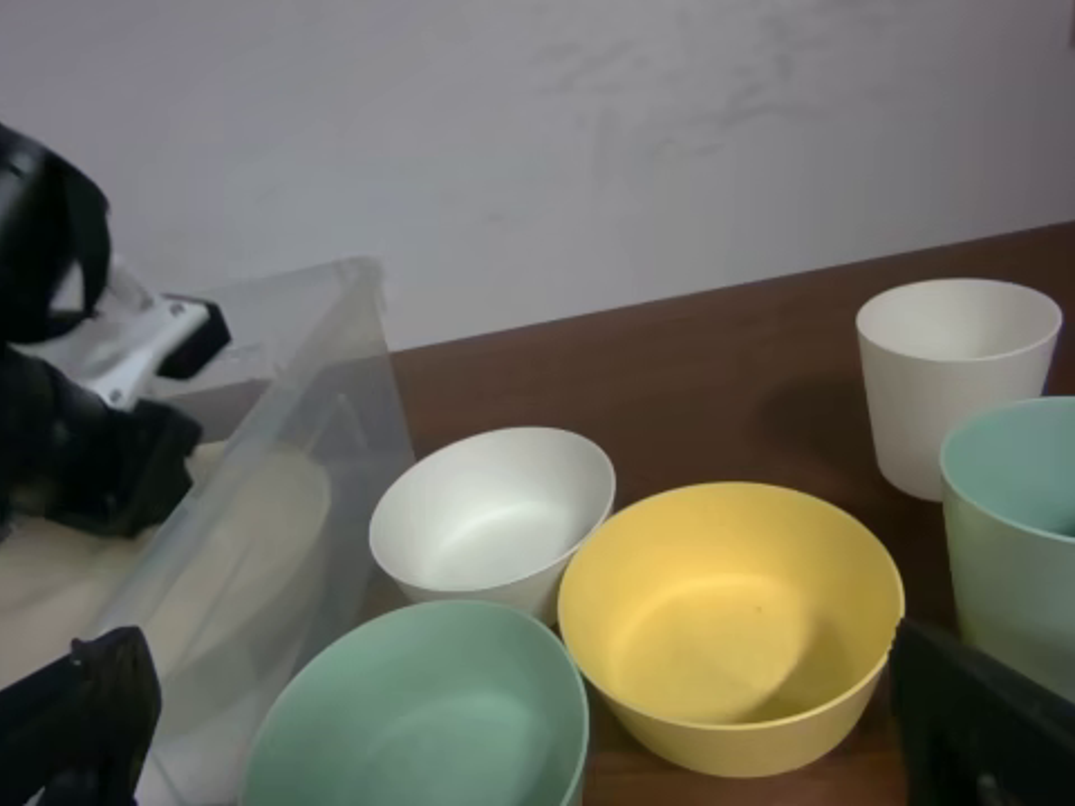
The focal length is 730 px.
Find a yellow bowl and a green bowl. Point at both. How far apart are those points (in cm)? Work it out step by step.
Yellow bowl: pixel (731, 592), depth ≈ 31.6 cm
Green bowl: pixel (428, 717), depth ≈ 29.6 cm
Offset across the image ≈ 13.8 cm
Depth offset = 31.6 - 29.6 = 2.0 cm
Total distance = √(offset across the image² + depth offset²) = √(13.8² + 2.0²) = 13.9 cm
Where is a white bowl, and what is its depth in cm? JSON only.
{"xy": [489, 516], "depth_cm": 40.2}
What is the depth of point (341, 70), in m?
0.54
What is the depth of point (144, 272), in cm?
64.1
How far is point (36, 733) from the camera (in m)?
0.07
